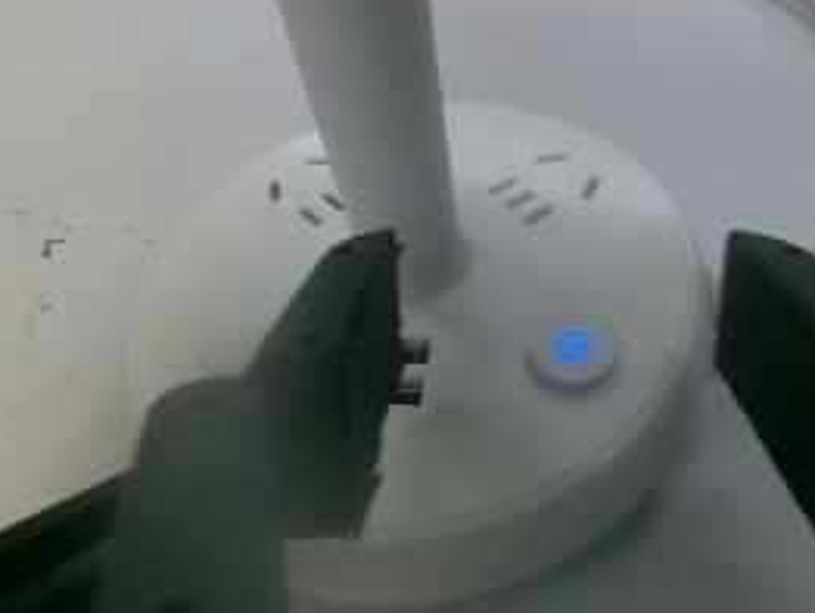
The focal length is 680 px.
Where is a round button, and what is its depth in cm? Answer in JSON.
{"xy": [577, 340], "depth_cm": 11.9}
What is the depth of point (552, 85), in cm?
23.6
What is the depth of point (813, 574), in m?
0.120
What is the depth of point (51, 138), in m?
0.233
